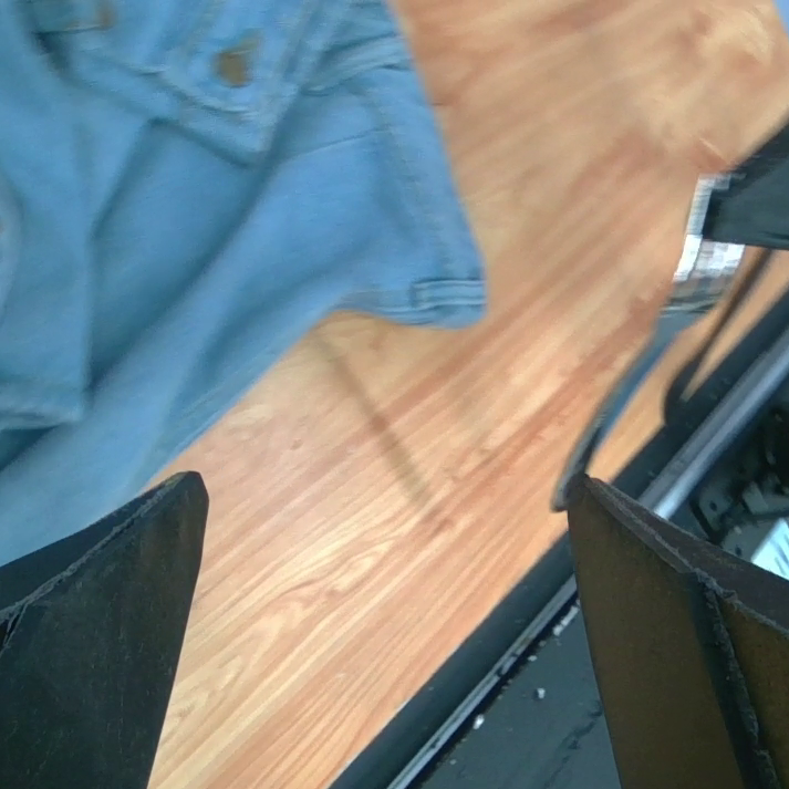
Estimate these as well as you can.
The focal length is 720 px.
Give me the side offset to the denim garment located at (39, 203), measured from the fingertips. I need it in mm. left 135
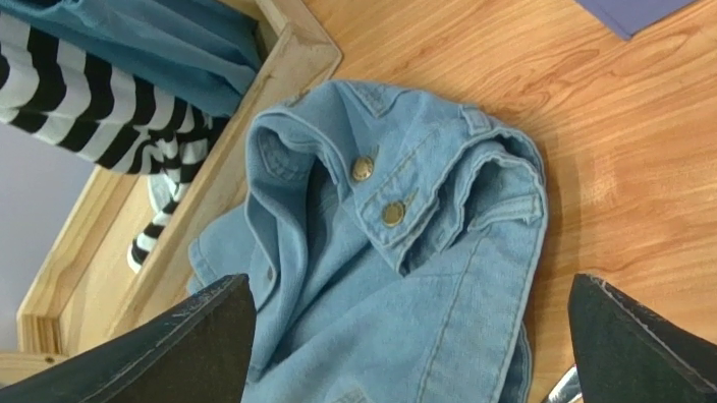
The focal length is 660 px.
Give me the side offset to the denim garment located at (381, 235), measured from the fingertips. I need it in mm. left 19
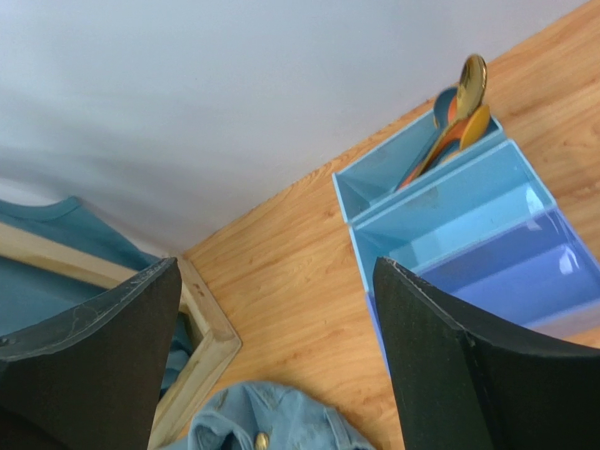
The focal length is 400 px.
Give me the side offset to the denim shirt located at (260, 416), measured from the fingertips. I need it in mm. left 17
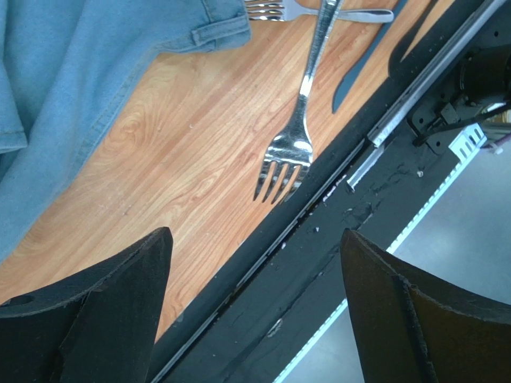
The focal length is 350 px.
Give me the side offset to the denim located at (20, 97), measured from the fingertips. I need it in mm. left 192
